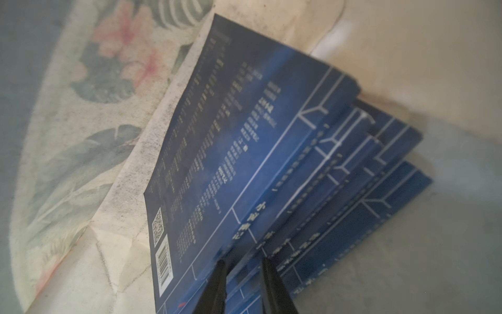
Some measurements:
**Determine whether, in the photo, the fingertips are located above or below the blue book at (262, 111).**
Below

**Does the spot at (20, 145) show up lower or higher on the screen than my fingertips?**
Higher

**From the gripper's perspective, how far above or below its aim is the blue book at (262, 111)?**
Up: 0.07 m

